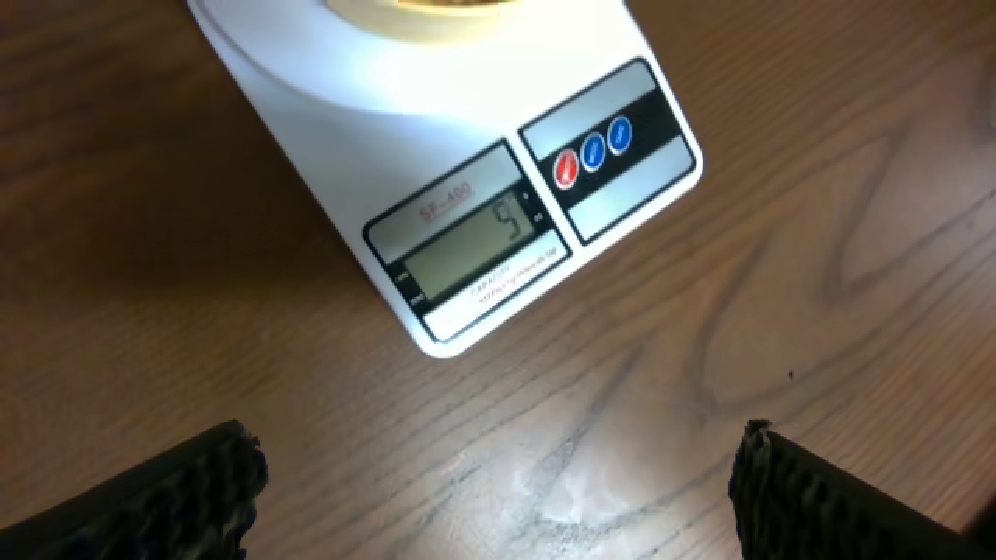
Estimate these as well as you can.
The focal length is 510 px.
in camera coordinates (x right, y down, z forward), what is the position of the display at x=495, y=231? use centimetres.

-0.3, -2.0, 20.3

